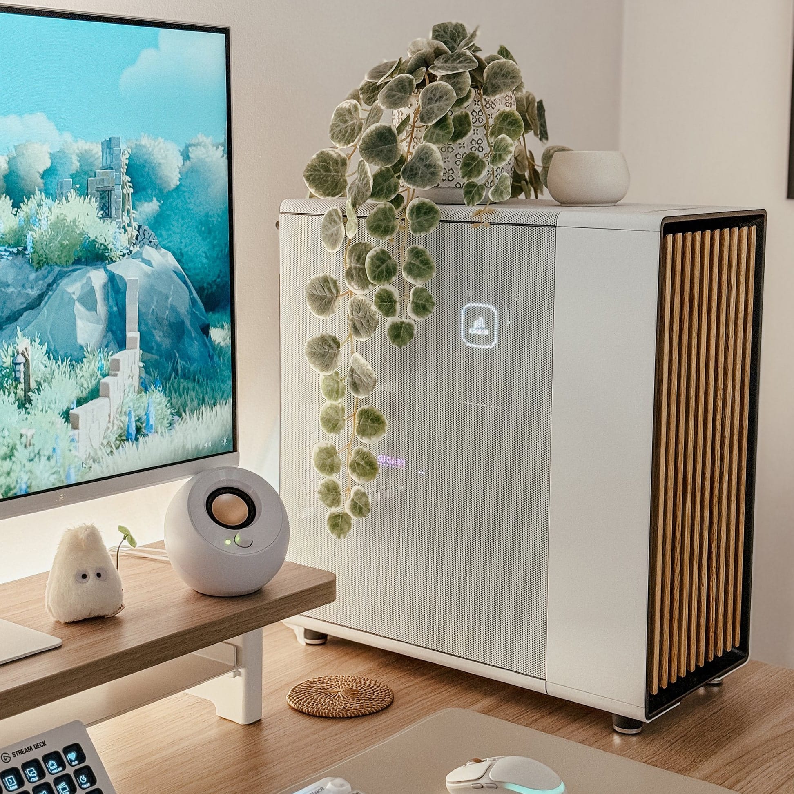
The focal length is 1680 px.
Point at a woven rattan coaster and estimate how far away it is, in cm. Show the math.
Pixel: (340, 696)
Endpoints: (286, 697), (394, 696)
Span in pixels = sqrt((394 - 286)^2 + (697 - 696)^2) = 108 px
Real span ≈ 9.5 cm
Distance from the camera = focal length * real span / span in pixels = 1680 * 9.5 / 108 = 147.8 cm
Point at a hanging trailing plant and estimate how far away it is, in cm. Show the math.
Pixel: (398, 212)
Endpoints: (327, 526), (466, 30)
Span in pixels = sqrt((466 - 327)^2 + (526 - 30)^2) = 515 px
Real span ≈ 45.8 cm
Distance from the camera = focal length * real span / span in pixels = 1680 * 45.8 / 515 = 149.4 cm
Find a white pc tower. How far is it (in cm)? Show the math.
Pixel: (549, 449)
Endpoints: (529, 688), (573, 207)
Span in pixels = sqrt((573 - 529)^2 + (688 - 207)^2) = 483 px
Real span ≈ 42.3 cm
Distance from the camera = focal length * real span / span in pixels = 1680 * 42.3 / 483 = 147.1 cm
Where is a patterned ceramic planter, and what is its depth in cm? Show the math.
Pixel: (461, 147)
Endpoints: (431, 199), (502, 94)
Span in pixels = sqrt((502 - 431)^2 + (199 - 94)^2) = 127 px
Real span ≈ 11.5 cm
Distance from the camera = focal length * real span / span in pixels = 1680 * 11.5 / 127 = 152.1 cm
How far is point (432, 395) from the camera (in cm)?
151.4
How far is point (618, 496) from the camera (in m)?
1.42
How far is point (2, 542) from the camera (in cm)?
150.5
